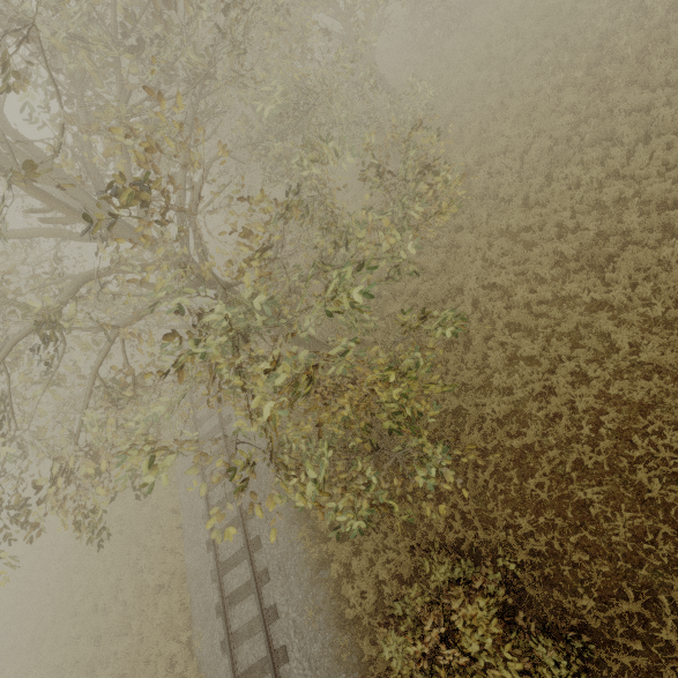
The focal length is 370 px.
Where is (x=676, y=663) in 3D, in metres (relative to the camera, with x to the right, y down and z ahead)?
(6.29, 6.04, 7.05)

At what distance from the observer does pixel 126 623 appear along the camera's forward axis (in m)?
15.5

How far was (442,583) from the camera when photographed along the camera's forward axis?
769 cm

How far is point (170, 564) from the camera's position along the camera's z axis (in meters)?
15.0

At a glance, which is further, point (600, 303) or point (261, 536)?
point (261, 536)

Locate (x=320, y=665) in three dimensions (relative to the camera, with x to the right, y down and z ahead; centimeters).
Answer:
(-49, 886, 1029)

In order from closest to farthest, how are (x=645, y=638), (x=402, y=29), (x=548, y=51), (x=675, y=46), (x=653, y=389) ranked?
(x=645, y=638)
(x=653, y=389)
(x=675, y=46)
(x=548, y=51)
(x=402, y=29)

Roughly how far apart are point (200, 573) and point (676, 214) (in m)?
19.0

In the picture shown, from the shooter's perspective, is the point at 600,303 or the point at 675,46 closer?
the point at 600,303

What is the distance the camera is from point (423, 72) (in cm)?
1867

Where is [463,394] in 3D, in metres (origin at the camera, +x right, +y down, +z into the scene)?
(3.86, 1.70, 11.46)

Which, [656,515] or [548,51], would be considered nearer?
[656,515]

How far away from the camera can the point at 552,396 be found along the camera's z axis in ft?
30.9

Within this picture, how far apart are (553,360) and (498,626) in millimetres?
6526

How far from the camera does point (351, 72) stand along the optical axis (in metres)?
10.8

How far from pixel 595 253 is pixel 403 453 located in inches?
309

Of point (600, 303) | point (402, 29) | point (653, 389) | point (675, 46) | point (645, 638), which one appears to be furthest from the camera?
point (402, 29)

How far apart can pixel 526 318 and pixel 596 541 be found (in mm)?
5663

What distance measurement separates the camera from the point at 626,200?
10.9 m

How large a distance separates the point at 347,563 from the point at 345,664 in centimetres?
231

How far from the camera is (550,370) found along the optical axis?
33.9 ft

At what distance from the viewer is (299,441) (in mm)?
9650

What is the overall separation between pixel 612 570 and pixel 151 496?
687 inches
